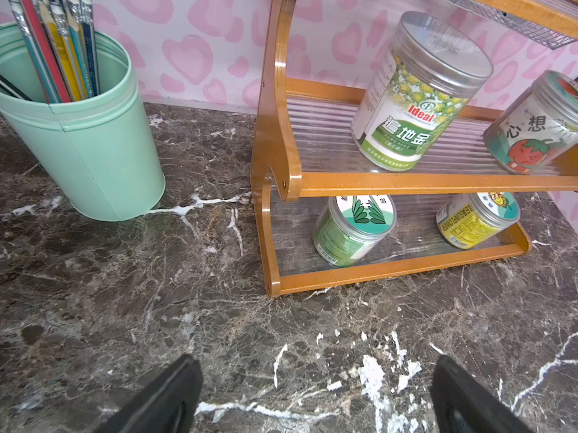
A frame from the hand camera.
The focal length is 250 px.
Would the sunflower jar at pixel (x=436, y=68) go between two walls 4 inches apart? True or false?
true
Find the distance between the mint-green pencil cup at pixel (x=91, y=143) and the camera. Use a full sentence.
The mint-green pencil cup at pixel (x=91, y=143) is at a depth of 8.6 inches.
